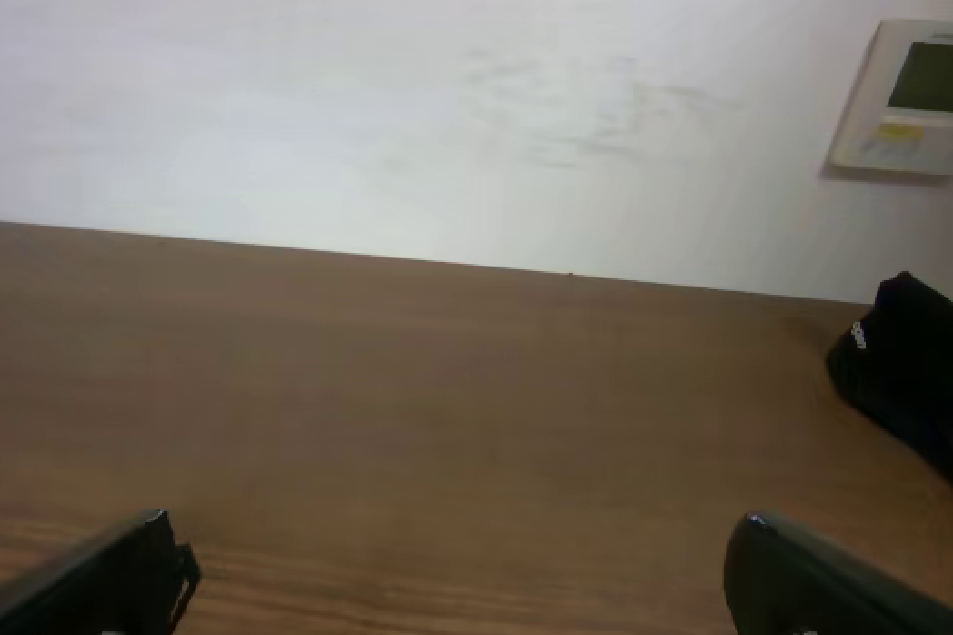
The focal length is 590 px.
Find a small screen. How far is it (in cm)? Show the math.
Pixel: (935, 100)
Endpoints: (945, 112), (949, 45)
Size in pixels = sqrt((949 - 945)^2 + (112 - 45)^2) = 67 px
Actual size ≈ 5.6 cm
Distance = focal length * actual size / size in pixels = 590 * 5.6 / 67 = 49.3 cm
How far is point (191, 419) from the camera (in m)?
0.378
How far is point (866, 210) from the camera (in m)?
0.585
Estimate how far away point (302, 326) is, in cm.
49.3
